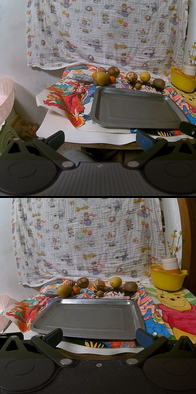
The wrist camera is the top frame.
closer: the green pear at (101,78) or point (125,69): green pear at (101,78)
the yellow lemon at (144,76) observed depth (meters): 0.506
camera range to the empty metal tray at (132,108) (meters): 0.325
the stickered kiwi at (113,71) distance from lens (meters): 0.515
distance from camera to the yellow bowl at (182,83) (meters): 0.468
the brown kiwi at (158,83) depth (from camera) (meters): 0.473
